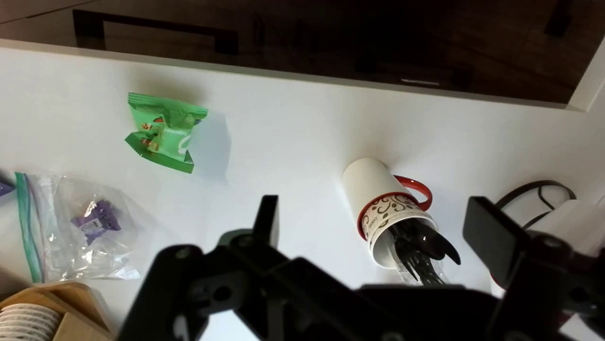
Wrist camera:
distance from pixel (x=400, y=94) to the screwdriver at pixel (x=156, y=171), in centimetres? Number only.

Screwdriver not found.

